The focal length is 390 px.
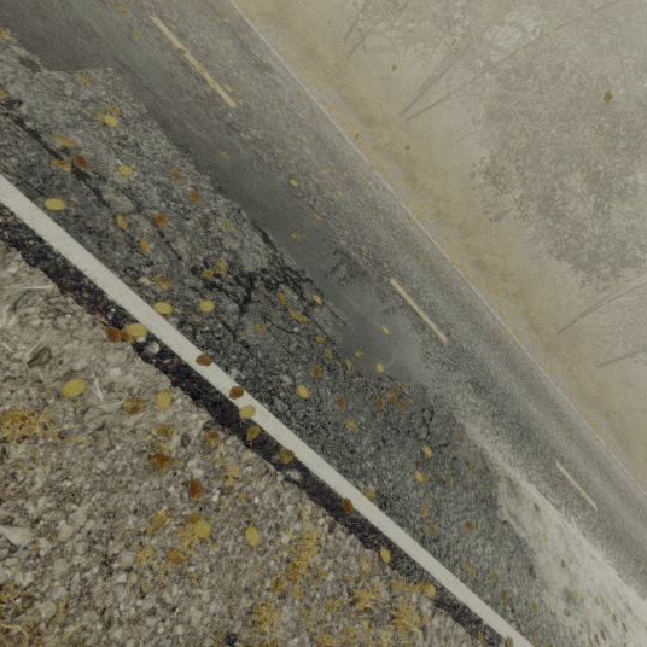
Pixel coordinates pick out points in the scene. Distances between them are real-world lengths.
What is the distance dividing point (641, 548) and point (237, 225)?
1093cm

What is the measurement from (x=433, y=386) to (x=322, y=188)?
11.8 feet

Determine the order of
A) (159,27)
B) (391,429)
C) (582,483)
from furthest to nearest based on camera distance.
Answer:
(582,483) → (159,27) → (391,429)

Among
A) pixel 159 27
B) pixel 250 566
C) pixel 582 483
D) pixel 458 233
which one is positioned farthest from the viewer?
pixel 458 233

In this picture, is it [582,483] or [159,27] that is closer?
[159,27]

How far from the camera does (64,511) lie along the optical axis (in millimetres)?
2385

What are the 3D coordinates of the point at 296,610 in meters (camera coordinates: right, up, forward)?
(-0.21, -2.23, 3.01)

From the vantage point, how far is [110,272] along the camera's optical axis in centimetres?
319

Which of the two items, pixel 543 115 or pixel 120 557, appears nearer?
pixel 120 557

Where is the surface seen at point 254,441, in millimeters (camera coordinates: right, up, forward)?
(-601, -1029, 3395)

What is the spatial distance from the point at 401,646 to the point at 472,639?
3.64ft

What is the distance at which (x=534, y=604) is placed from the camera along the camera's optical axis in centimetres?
478

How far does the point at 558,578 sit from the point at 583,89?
14065 millimetres

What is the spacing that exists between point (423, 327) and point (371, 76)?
1155cm

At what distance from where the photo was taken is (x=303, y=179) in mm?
6028

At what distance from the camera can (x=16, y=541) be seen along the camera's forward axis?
7.17ft

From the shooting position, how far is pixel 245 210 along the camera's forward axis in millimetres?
4658

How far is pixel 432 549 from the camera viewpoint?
13.5 feet

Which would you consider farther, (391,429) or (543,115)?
(543,115)

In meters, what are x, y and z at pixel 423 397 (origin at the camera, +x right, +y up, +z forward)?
(1.39, -1.03, 5.31)

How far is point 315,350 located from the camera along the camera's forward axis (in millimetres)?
4324

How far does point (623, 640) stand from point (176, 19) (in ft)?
38.2

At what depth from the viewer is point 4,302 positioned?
8.87 feet
